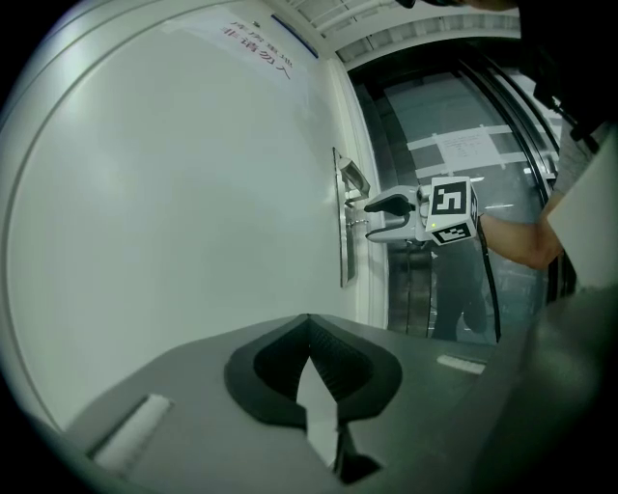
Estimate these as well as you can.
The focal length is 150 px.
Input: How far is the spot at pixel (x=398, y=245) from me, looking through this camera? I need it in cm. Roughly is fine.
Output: 64 centimeters
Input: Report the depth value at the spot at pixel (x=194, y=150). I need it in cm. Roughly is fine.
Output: 10 centimeters
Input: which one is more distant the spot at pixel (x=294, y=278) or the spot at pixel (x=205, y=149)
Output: the spot at pixel (x=294, y=278)
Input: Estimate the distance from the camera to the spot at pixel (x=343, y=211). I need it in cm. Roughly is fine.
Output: 31 centimeters
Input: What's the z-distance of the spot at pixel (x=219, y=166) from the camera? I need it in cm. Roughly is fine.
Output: 12 centimeters
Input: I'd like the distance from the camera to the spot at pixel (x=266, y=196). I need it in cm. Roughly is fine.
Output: 17 centimeters
